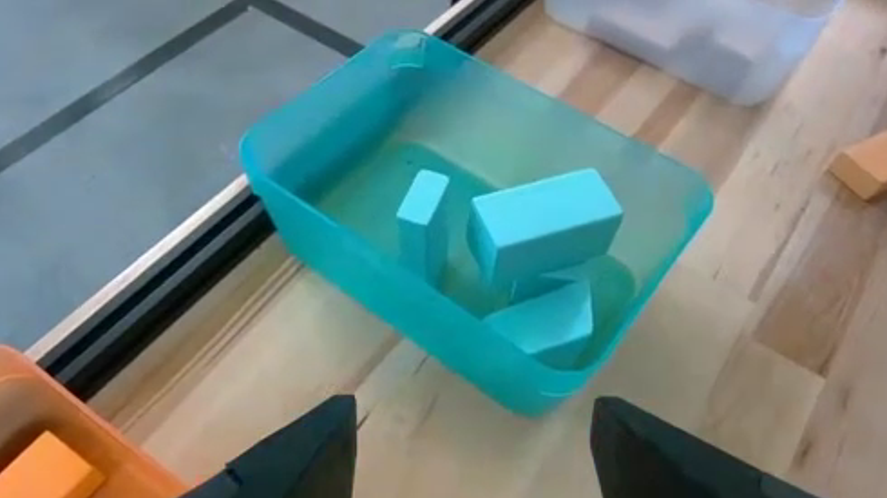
1. How long would the small teal block at pixel column 545, row 221 be if I held it up to a ruler?
0.065 metres end to end.
2. How much is the width of the small teal block at pixel column 545, row 221?
I'd estimate 0.039 metres.
3. Estimate the distance from the camera to the small teal block at pixel column 545, row 221.
I'd say 0.248 metres.
